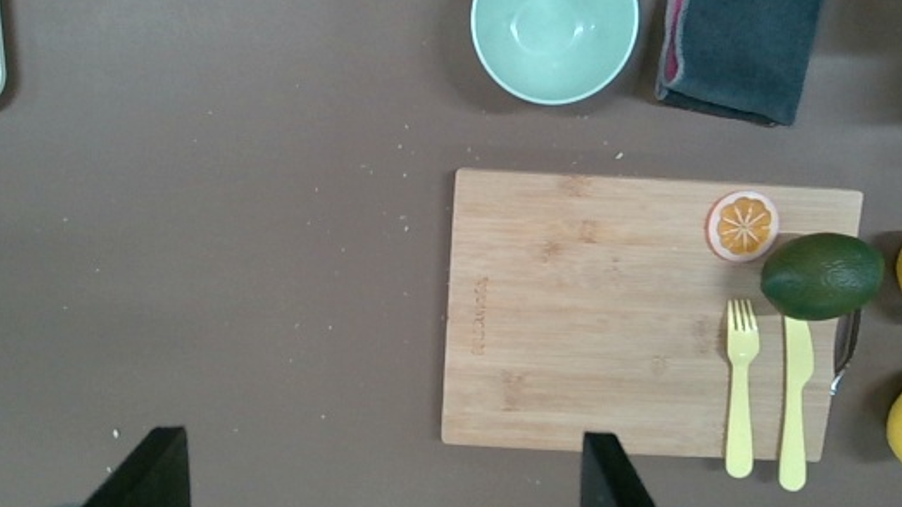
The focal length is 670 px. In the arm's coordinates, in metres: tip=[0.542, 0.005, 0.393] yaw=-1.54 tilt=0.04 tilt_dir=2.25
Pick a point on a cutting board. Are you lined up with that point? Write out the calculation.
Cutting board: at (590, 287)
Where the gripper would land: (431, 211)
Gap right in the picture ≈ 0.129 m
Gap up in the picture ≈ -0.062 m
Picture right, in the arm's axes = (cos(yaw), sin(yaw)) = (cos(-1.54), sin(-1.54)) = (0.031, -1.000)
Picture up, in the arm's axes = (-sin(yaw), cos(yaw)) = (1.000, 0.031)
Move = gap right × picture right + gap up × picture up = 0.129 × (0.031, -1.000) + (-0.062) × (1.000, 0.031) = (-0.058, -0.131) m
New position = tip + move = (0.542, 0.005) + (-0.058, -0.131) = (0.484, -0.126) m
Distance to move = √((-0.058)² + (-0.131)²) = 0.143 m
Lined up (within 0.02 m)? 0.143 ≥ 0.02, so no
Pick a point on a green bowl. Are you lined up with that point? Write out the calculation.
Green bowl: at (556, 2)
Where the gripper would land: (431, 211)
Gap right in the picture ≈ 0.097 m
Gap up in the picture ≈ 0.163 m
Picture right, in the arm's axes = (cos(yaw), sin(yaw)) = (cos(-1.54), sin(-1.54)) = (0.031, -1.000)
Picture up, in the arm's axes = (-sin(yaw), cos(yaw)) = (1.000, 0.031)
Move = gap right × picture right + gap up × picture up = 0.097 × (0.031, -1.000) + 0.163 × (1.000, 0.031) = (0.166, -0.092) m
New position = tip + move = (0.542, 0.005) + (0.166, -0.092) = (0.708, -0.087) m
Distance to move = √(0.166² + (-0.092)²) = 0.190 m
Lined up (within 0.02 m)? 0.190 ≥ 0.02, so no
